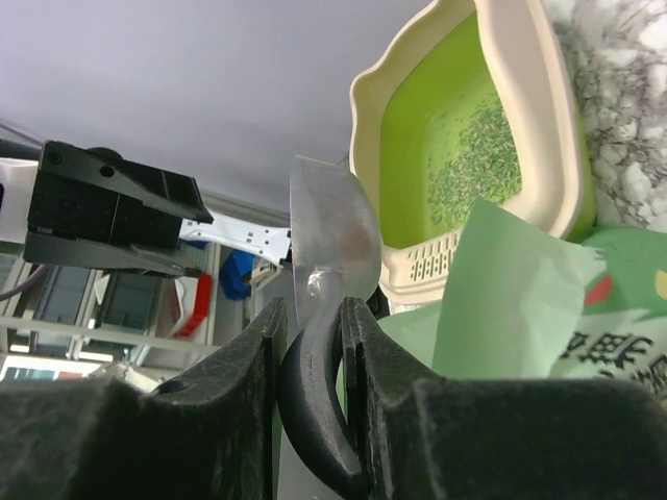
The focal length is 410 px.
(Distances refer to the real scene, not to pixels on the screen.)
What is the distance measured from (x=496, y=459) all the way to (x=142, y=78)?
0.832 metres

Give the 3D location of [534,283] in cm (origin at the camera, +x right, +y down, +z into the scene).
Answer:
(10.6, 1.7, 21.8)

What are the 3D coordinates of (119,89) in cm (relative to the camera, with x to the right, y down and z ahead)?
(-38.7, -29.2, 72.8)

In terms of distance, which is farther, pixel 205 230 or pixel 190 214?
pixel 205 230

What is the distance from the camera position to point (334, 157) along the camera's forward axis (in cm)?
90.5

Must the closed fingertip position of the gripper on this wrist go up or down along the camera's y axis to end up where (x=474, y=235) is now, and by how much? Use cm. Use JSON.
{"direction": "up", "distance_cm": 2.6}

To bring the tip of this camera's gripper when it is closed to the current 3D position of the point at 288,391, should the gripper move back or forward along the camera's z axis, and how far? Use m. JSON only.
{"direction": "back", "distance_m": 0.040}

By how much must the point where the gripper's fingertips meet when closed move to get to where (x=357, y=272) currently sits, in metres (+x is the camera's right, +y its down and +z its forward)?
(0.017, -0.009, 0.031)

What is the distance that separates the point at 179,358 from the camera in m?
2.351

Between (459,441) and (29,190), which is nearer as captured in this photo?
(459,441)

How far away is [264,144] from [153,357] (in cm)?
189.0

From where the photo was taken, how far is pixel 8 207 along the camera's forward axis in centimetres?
27.9

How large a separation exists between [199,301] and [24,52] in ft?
5.649

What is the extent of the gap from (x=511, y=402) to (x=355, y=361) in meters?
0.070

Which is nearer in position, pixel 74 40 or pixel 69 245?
pixel 69 245

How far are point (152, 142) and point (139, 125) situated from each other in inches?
1.77

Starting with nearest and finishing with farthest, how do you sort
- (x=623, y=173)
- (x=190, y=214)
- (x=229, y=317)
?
(x=190, y=214) < (x=623, y=173) < (x=229, y=317)

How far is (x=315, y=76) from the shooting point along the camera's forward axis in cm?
73.3

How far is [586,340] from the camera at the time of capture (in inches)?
8.79

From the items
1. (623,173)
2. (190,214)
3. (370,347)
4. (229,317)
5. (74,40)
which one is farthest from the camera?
(229,317)

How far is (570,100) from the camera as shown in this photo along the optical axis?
368mm

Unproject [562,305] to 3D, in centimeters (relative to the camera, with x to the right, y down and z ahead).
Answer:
(11.8, 2.8, 21.3)

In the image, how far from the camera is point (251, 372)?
0.081m

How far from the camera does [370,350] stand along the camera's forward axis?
0.092m

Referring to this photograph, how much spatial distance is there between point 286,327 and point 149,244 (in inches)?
9.04

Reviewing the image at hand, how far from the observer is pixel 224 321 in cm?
257.1

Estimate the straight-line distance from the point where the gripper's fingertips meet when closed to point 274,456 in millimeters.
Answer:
54
